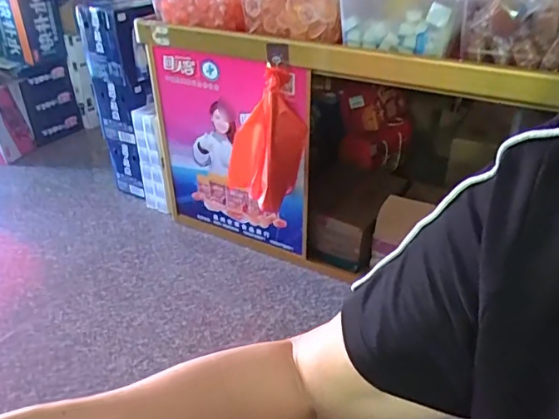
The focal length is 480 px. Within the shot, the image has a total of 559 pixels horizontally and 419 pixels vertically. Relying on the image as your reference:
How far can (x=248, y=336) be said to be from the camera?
1.39m

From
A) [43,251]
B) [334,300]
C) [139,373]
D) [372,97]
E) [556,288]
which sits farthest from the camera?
[372,97]

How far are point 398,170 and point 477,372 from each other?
2151 mm

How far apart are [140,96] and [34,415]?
1809mm

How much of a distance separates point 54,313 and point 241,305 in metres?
0.58

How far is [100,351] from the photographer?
52.85 inches

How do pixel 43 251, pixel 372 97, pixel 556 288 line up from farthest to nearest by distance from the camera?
pixel 372 97, pixel 43 251, pixel 556 288

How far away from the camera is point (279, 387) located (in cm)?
34.7

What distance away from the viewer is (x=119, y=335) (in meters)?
1.39

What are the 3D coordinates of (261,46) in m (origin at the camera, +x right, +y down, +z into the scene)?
(-0.064, -0.587, 1.733)

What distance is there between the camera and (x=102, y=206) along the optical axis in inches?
82.15

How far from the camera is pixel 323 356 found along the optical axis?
324 mm

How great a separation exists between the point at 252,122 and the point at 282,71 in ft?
0.54

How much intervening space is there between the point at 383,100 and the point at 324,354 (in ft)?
6.68

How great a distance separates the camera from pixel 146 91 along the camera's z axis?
1980 millimetres

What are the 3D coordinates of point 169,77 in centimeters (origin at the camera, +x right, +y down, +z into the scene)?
(-36.1, -43.2, 158.1)

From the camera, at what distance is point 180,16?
1.58 meters

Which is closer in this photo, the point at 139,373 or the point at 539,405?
the point at 539,405

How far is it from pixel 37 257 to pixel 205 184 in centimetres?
67.9

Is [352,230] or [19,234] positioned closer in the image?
[352,230]

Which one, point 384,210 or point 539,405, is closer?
point 539,405

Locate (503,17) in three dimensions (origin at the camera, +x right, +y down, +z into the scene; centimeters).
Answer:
(51.9, -44.4, 111.6)

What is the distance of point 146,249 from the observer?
1783 millimetres
